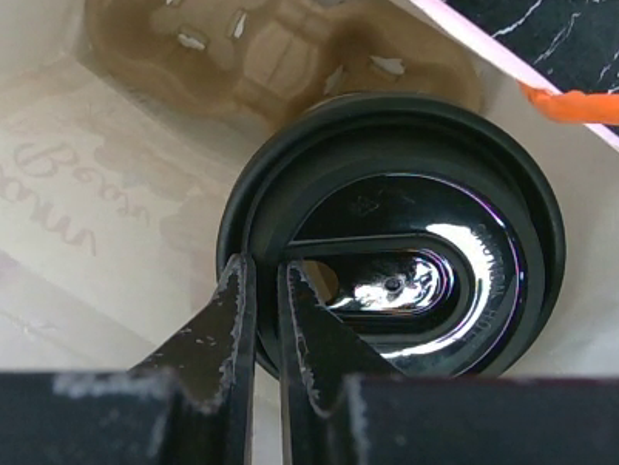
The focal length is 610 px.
Depth estimate for the spot at (207, 221), please. I'd say 25.1 cm.
I'm trying to figure out if the spot at (301, 39) or the spot at (165, 315) is closer to the camera. Which? It looks like the spot at (165, 315) is nearer.
Which is closer to the camera if you compare the spot at (141, 312) and the spot at (338, 352)? the spot at (338, 352)
Give me the depth of the spot at (53, 0). Somewhere near 28.1 cm.
